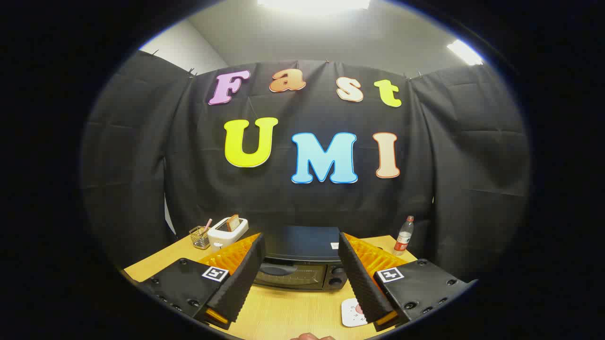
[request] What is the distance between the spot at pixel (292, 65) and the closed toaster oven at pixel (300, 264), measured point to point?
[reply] 118.9 centimeters
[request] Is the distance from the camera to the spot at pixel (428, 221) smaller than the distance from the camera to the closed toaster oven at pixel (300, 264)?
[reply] no
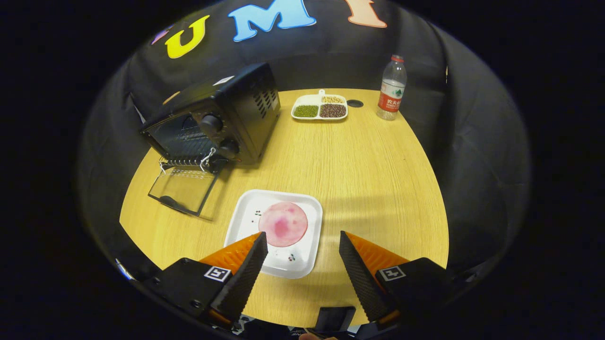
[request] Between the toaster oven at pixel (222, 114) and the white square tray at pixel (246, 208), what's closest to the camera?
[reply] the toaster oven
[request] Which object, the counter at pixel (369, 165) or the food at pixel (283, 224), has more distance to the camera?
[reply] the counter
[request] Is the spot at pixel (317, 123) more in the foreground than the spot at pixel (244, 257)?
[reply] no
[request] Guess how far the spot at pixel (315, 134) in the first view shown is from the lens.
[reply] 77.7 centimeters
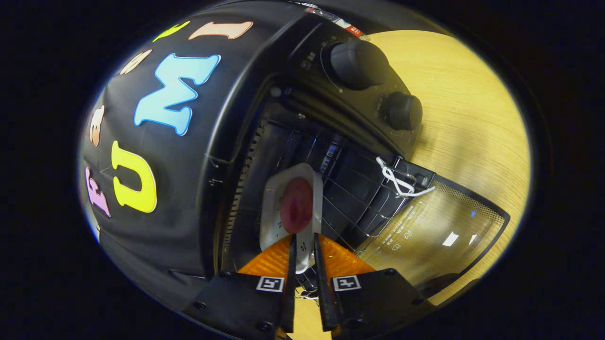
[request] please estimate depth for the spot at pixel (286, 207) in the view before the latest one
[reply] 24.1 centimeters
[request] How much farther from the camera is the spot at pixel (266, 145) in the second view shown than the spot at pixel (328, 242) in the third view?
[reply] 22.8 centimeters
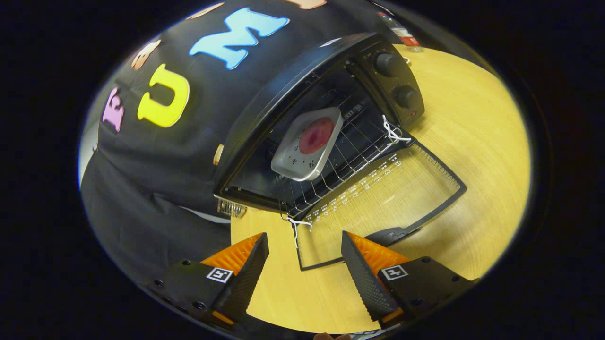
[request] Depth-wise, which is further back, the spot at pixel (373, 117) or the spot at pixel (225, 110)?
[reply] the spot at pixel (225, 110)
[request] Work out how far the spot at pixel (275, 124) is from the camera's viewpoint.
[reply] 15.3 centimeters
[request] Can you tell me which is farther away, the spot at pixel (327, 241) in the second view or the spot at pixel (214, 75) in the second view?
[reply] the spot at pixel (214, 75) in the second view
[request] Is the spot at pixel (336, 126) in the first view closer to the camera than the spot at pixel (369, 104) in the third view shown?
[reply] no
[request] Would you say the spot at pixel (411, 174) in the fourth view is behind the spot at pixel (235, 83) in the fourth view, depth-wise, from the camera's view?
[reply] no
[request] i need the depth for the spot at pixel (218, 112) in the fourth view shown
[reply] 47.9 centimeters
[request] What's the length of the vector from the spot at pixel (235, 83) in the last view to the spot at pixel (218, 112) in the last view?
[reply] 14.5 centimeters
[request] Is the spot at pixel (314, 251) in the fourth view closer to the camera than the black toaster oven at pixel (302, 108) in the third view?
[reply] no
